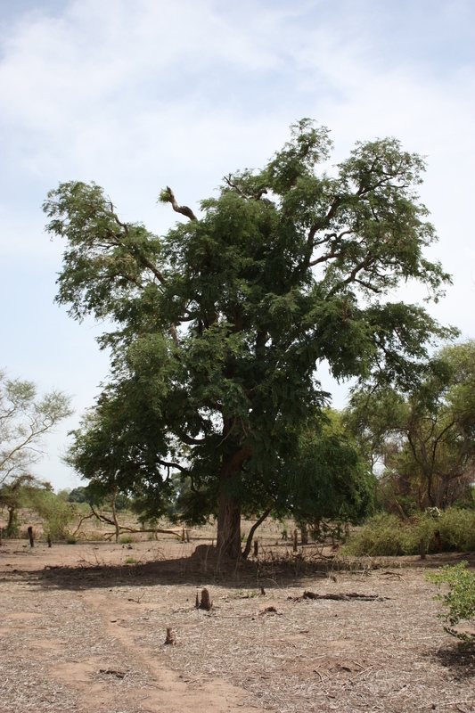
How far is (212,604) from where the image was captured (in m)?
10.7

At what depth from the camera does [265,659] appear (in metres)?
6.92

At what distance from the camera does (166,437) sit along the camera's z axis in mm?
16906

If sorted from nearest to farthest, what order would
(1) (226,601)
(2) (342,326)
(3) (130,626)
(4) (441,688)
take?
(4) (441,688) < (3) (130,626) < (1) (226,601) < (2) (342,326)

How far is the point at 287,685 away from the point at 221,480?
37.5 feet

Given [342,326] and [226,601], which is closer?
[226,601]

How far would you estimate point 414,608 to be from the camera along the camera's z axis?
9859 mm

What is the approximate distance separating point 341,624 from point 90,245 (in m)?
12.2

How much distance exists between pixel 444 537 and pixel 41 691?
17.3m

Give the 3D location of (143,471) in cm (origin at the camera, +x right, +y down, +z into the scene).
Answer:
(-260, 315, 1727)

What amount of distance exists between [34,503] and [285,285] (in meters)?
19.7

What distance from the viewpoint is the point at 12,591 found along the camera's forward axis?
1291 centimetres

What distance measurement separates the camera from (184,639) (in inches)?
316

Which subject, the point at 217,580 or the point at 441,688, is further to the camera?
the point at 217,580

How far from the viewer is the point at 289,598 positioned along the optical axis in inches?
439

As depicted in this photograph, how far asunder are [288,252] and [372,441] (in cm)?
1164

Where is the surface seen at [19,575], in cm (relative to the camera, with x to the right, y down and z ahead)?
(-572, 574, 1644)

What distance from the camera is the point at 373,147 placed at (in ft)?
54.7

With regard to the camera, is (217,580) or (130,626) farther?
(217,580)

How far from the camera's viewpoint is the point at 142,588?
13.1 meters

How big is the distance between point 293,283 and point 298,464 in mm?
4884

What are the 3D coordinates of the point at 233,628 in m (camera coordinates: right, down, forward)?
(-0.05, 3.75, 8.64)

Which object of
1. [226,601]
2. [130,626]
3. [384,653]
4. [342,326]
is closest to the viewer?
[384,653]
